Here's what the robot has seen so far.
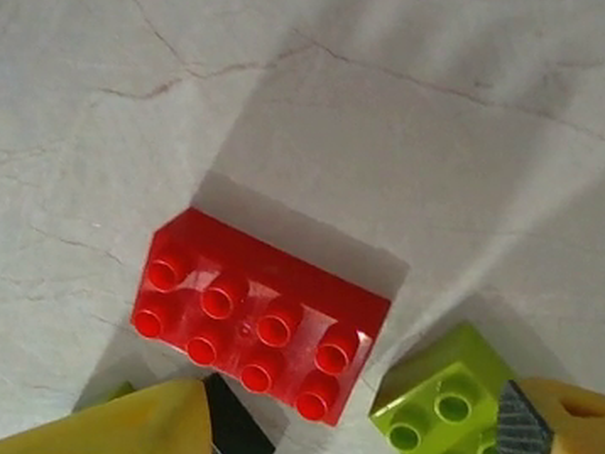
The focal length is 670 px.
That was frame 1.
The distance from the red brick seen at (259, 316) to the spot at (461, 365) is 2 in.
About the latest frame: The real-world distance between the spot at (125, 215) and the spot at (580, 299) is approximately 5 in.
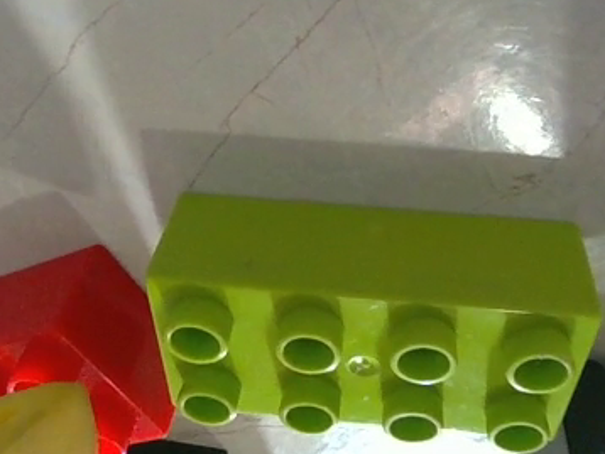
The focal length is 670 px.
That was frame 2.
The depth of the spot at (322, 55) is 3 in.
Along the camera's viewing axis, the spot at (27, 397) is 3 in out.
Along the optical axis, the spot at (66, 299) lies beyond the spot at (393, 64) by 1 in.
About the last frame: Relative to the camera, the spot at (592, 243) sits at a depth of 4 in.
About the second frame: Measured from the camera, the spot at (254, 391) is 4 in away.
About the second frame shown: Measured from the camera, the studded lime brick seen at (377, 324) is 4 in away.
